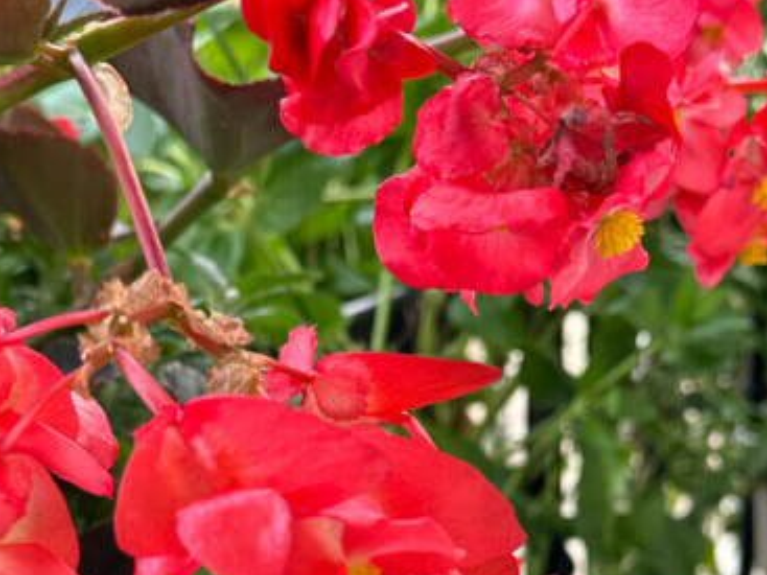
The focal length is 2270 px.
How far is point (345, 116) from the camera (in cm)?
48.1
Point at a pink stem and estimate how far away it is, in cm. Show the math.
Position in the image: (122, 166)
Opposite edges: (76, 51), (166, 274)
Apparent size = sqrt((166 - 76)**2 + (274 - 51)**2) = 240 px
True size ~ 4.9 cm
Depth = focal length * true size / apparent size = 2270 * 4.9 / 240 = 46.3 cm
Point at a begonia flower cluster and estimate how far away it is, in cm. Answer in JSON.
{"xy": [582, 99], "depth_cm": 49.3}
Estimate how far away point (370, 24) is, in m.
0.467
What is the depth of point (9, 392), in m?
0.459
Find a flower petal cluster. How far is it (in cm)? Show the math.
Position in the image: (308, 523)
Opposite edges: (120, 494), (513, 557)
Apparent size = sqrt((513 - 120)**2 + (557 - 494)**2) = 398 px
True size ~ 7.6 cm
Depth = focal length * true size / apparent size = 2270 * 7.6 / 398 = 43.3 cm
